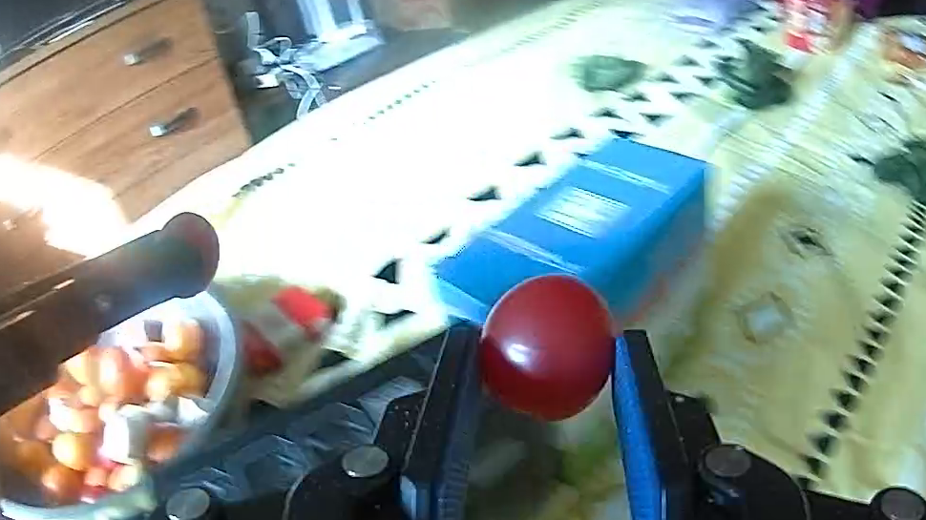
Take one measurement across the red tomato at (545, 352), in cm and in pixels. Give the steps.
Physical size ≈ 2.9 cm
Edge pixels: (528, 414), (568, 275)
Size in the image = √((568 - 528)² + (414 - 275)²) = 145 px
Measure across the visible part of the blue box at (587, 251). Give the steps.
Physical size ≈ 9.4 cm
Edge pixels: (541, 189), (636, 317)
Size in the image = √((636 - 541)² + (317 - 189)²) = 159 px
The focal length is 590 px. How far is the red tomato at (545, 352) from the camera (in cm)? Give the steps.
Depth = focal length × physical size / size in the image = 590 × 2.9 / 145 = 11.8 cm
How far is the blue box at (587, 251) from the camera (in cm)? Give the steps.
Depth = focal length × physical size / size in the image = 590 × 9.4 / 159 = 34.9 cm
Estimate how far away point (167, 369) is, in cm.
39.3
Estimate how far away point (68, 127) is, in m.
0.967
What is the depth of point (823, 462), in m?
0.321
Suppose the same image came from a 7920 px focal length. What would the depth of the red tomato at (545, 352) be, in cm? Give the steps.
Depth = focal length × physical size / size in the image = 7920 × 2.9 / 145 = 158.4 cm
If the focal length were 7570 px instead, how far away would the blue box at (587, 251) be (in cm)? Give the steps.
Depth = focal length × physical size / size in the image = 7570 × 9.4 / 159 = 447.5 cm
